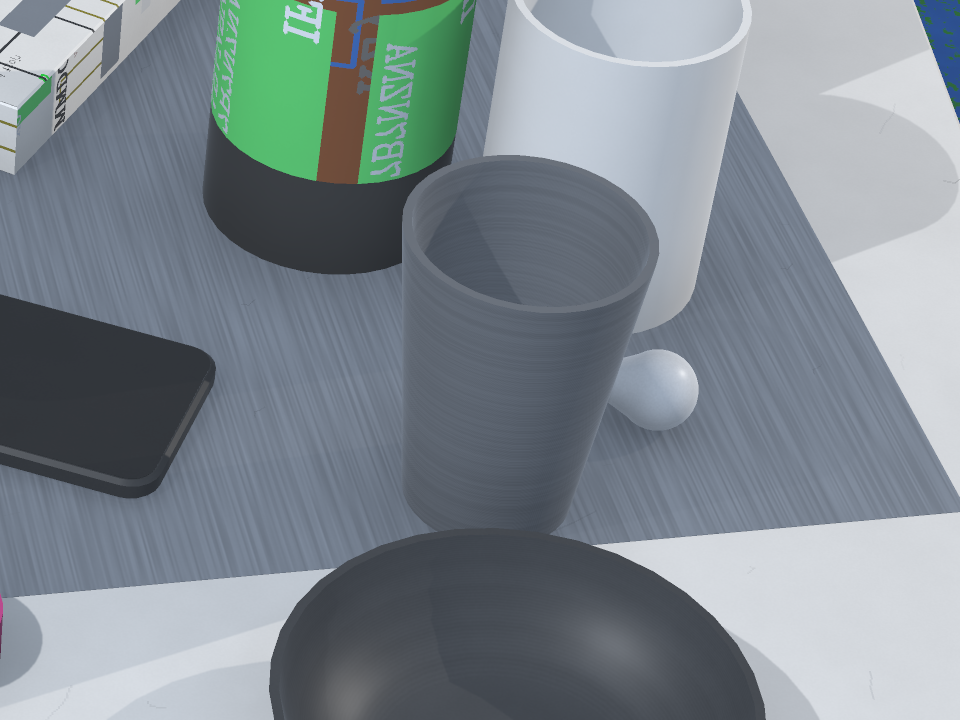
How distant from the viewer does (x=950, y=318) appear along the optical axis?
1.23 metres

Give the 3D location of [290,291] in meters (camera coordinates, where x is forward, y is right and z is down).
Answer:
(1.188, -0.066, -0.024)

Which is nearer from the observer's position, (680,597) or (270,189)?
(680,597)

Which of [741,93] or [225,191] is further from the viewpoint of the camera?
[741,93]

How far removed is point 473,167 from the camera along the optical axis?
3.534 ft

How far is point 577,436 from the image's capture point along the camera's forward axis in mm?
1073

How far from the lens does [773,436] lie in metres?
1.16

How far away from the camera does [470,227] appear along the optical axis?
3.575 ft

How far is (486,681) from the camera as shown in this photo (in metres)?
1.04

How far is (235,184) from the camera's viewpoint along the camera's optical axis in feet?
3.91

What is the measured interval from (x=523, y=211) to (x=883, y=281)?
199 mm

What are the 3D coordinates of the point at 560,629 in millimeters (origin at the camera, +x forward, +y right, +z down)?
(1053, 25, 84)

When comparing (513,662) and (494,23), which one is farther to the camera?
(494,23)

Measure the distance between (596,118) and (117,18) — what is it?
0.726ft

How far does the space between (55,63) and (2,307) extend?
4.65 inches

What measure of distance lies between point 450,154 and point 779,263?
13.0cm

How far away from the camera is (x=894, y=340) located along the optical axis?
3.974 feet
